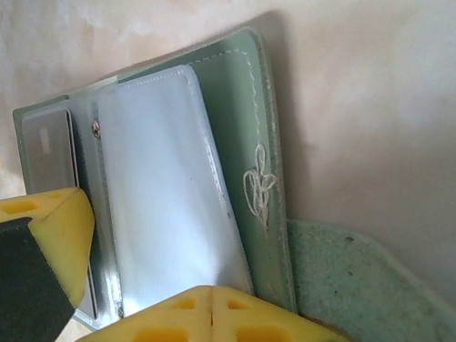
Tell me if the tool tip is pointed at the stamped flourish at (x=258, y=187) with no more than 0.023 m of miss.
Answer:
No.
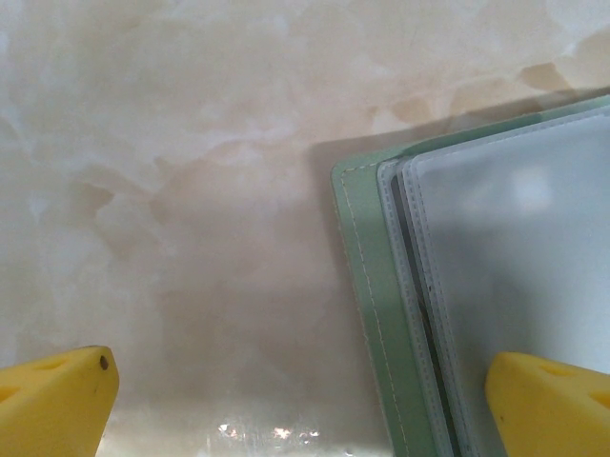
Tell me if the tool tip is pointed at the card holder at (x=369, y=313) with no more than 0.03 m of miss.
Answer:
Yes.
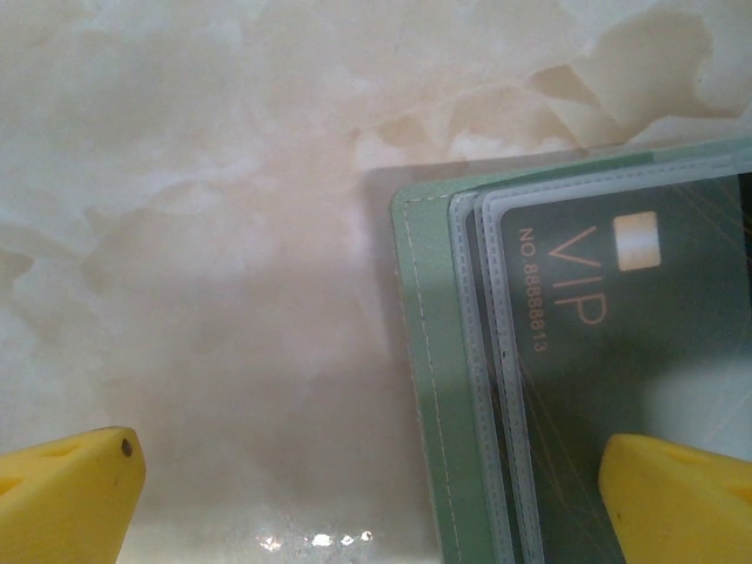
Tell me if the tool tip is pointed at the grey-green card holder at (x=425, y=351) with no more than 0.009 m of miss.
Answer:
No.
